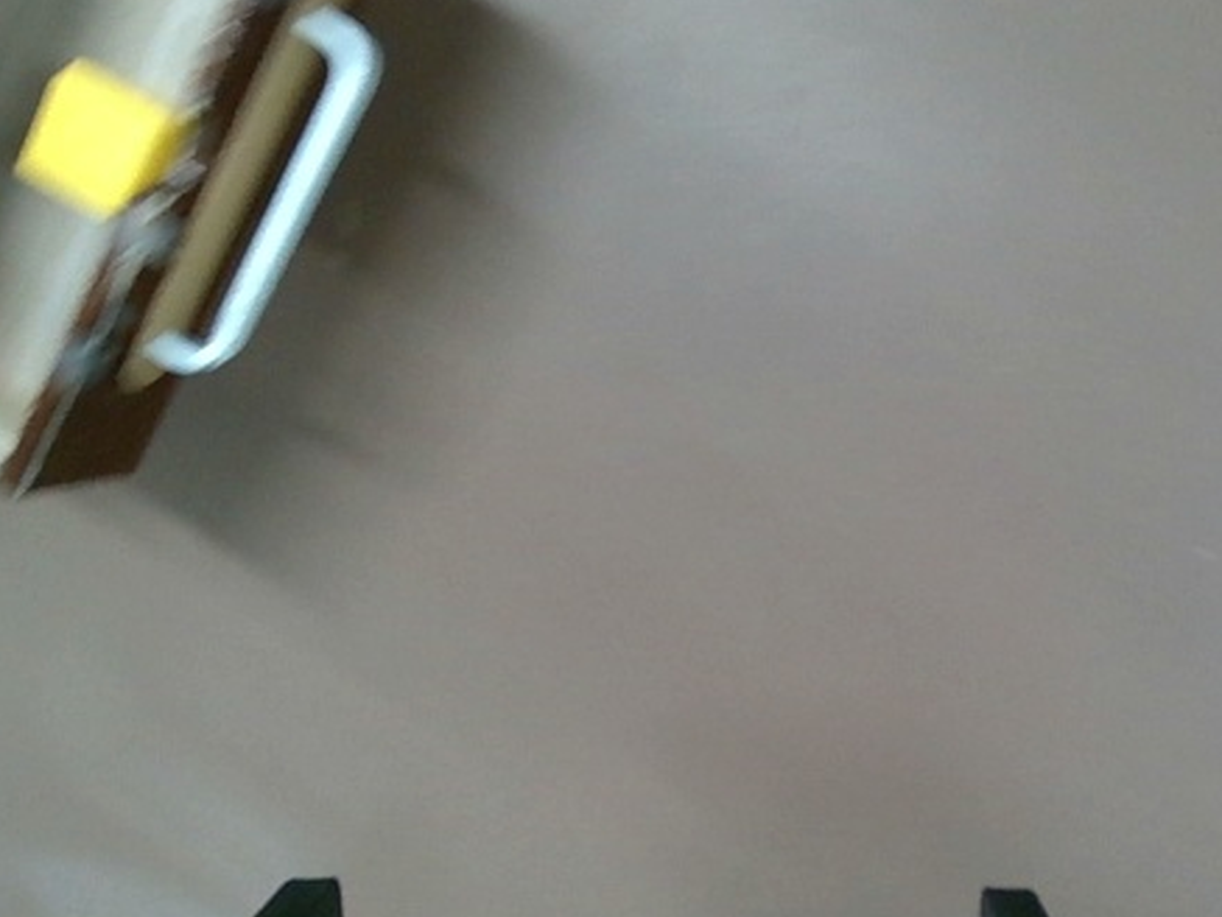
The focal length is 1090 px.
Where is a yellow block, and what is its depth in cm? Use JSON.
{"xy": [104, 141], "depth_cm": 45.9}
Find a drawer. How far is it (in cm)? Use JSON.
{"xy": [4, 308], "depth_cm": 52.6}
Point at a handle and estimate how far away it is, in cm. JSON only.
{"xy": [328, 29], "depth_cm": 46.7}
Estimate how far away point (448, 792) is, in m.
0.66
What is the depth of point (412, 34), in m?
0.61
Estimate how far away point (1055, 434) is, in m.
0.59
